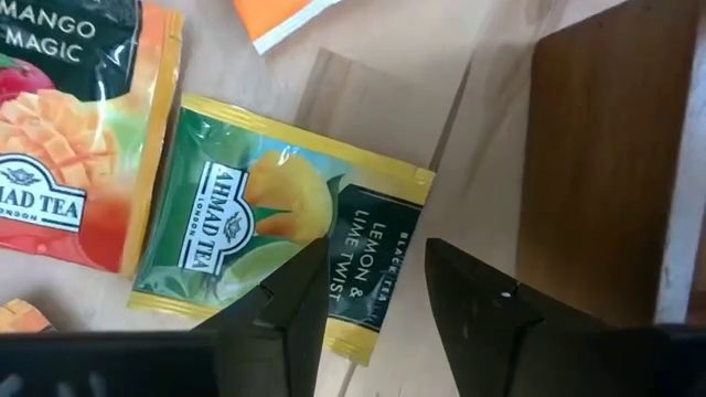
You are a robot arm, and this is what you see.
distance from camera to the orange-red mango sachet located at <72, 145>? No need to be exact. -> Roughly 97 millimeters.
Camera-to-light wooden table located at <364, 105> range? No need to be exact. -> Roughly 109 millimeters.
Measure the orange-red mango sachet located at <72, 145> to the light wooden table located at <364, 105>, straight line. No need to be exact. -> Roughly 82 millimeters.
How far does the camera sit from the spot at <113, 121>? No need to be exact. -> Roughly 98 millimeters.
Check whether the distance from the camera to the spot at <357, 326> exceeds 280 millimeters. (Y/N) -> N.
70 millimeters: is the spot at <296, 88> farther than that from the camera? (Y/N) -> Y.
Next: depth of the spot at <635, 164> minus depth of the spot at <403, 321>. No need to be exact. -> Roughly -44 millimeters.
